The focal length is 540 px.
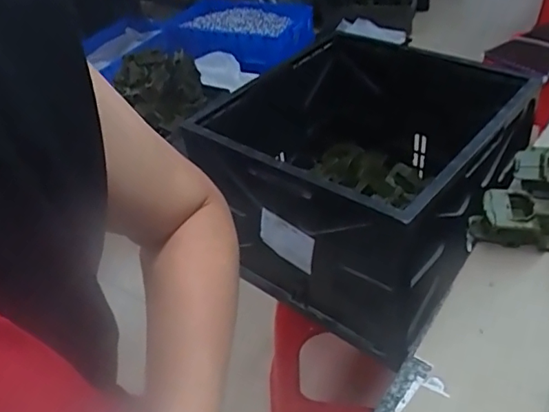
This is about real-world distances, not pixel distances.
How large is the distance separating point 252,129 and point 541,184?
0.58 meters

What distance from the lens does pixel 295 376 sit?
117.1 centimetres

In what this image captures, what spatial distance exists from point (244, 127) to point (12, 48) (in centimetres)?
92.3

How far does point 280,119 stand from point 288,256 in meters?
0.32

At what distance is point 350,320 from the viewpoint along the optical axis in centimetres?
88.3

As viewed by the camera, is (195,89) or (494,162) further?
(195,89)

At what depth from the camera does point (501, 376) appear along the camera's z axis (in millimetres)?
573

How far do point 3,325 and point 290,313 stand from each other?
90.0 cm

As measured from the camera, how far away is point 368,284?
79.1cm

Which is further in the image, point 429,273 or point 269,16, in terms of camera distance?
point 269,16

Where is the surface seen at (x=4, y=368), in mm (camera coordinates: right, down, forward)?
(-97, 58, 196)

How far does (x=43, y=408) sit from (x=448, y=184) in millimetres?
580

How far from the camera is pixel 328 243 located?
0.79m

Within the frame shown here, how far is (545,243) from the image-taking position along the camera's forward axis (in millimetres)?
704

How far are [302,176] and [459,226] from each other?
10.29 inches

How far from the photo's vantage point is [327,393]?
114.2 cm

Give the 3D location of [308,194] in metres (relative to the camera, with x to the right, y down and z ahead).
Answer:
(0.048, -0.016, 0.756)

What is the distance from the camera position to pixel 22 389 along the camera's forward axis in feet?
0.67

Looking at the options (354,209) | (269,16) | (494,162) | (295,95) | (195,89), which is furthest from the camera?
(269,16)

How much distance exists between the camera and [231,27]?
258.3 centimetres

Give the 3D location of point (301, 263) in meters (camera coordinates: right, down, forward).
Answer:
(0.044, 0.093, 0.868)

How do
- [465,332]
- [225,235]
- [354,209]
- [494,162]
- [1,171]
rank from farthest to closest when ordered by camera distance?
[494,162], [354,209], [465,332], [225,235], [1,171]
